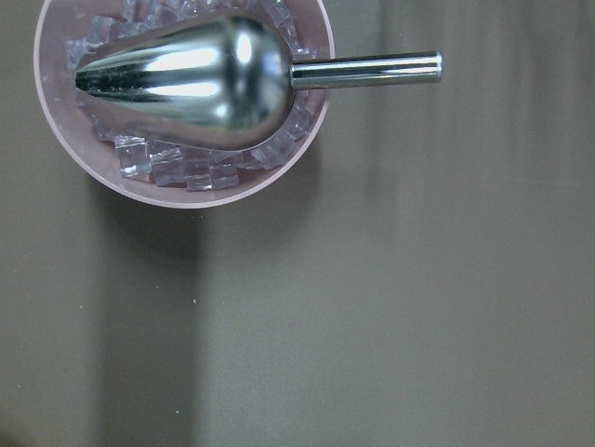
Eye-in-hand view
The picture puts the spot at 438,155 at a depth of 39.5 cm.
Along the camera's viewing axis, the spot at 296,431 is 38.8 cm out.
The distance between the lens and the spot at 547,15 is 40.1 cm.
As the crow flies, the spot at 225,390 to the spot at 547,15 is 45.5 cm.
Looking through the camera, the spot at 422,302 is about 39.5 cm away.
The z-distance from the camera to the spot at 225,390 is 38.5 cm.
